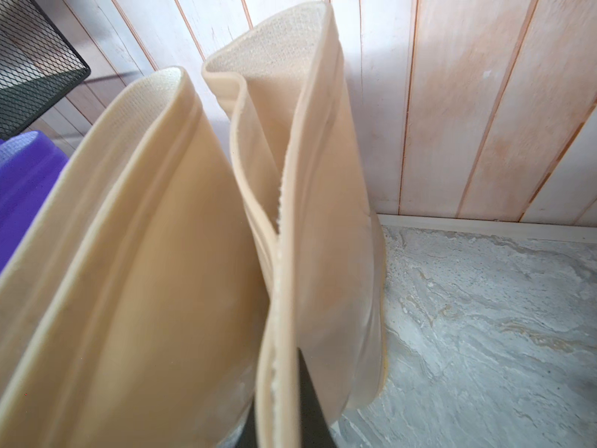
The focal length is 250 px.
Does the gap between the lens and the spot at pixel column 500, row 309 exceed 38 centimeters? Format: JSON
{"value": false}
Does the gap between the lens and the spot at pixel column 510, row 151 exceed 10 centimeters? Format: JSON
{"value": true}
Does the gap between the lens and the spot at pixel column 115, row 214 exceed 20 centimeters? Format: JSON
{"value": false}
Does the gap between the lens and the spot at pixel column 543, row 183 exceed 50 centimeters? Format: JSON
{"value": false}
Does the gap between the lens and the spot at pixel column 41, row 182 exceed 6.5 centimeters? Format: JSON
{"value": true}
